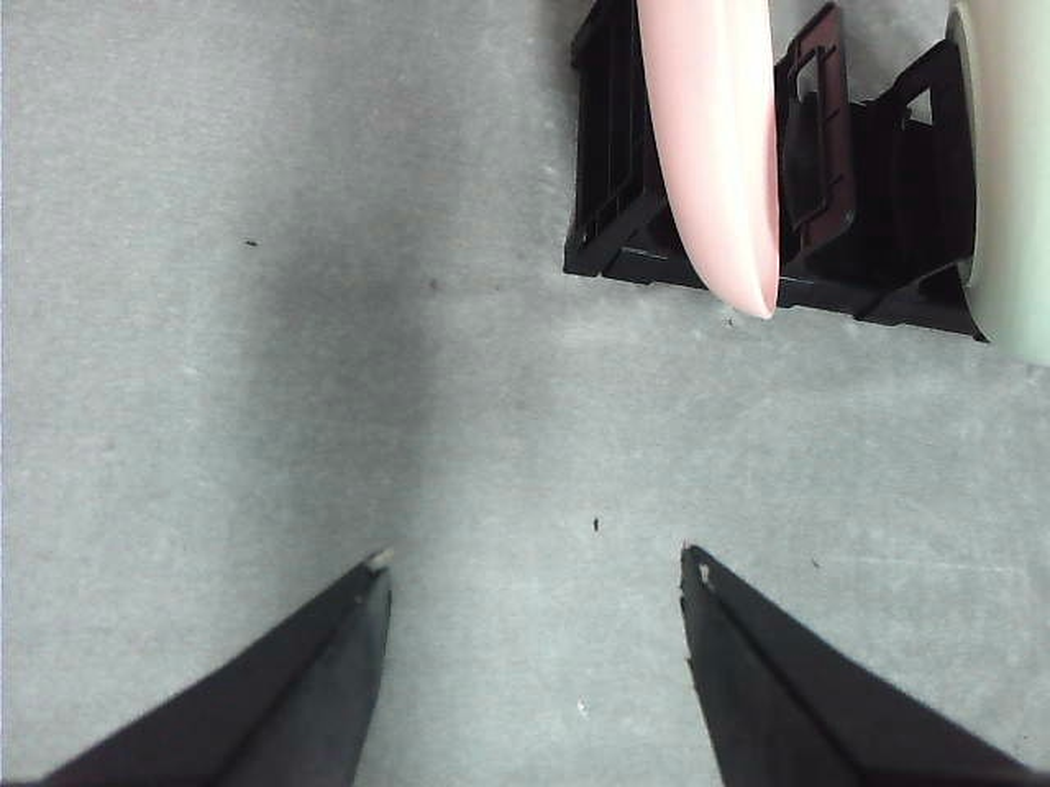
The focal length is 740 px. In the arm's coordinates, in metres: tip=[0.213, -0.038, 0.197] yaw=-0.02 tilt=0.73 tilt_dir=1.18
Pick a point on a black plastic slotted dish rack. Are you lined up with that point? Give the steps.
Black plastic slotted dish rack: at (876, 181)
Going straight down, the gripper lands at: (395, 609)
Error right in the picture ≈ 0.226 m
Error up in the picture ≈ 0.210 m
Picture right, in the arm's axes = (cos(yaw), sin(yaw)) = (cos(-0.02), sin(-0.02)) = (1.000, -0.020)
Picture up, in the arm's axes = (-sin(yaw), cos(yaw)) = (0.020, 1.000)
Move = error right × picture right + error up × picture up = 0.226 × (1.000, -0.020) + 0.210 × (0.020, 1.000) = (0.230, 0.205) m
Target = tip + move = (0.213, -0.038) + (0.230, 0.205) = (0.443, 0.167) m
Length of the move = √(0.230² + 0.205²) = 0.308 m
Lined up (within 0.02 m)? 0.308 ≥ 0.02, so no
